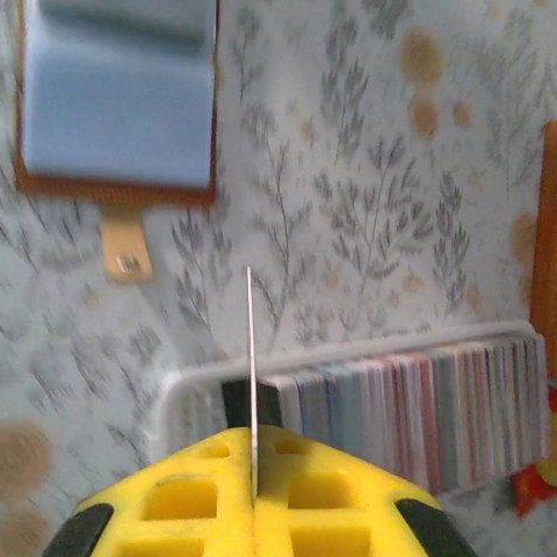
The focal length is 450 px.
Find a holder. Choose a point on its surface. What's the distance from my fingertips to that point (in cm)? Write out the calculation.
Where the fingertips would meet: at (252, 450), depth ~ 9.3 cm
Holder: at (118, 105), depth ~ 23.4 cm
Forward = object depth - fingertip depth = 23.4 - 9.3 = 14.1 cm
Right of the fingertips ~ -6.8 cm
Down from the fingertips ~ -12.5 cm
Total distance = sqrt(forward**2 + right**2 + down**2) = sqrt(14.1**2 + (-6.8)**2 + (-12.5)**2) = 20.0 cm
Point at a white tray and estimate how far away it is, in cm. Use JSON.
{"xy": [176, 400], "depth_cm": 25.8}
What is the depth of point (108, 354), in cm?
24.4
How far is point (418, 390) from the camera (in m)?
0.256
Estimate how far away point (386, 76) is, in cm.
31.1
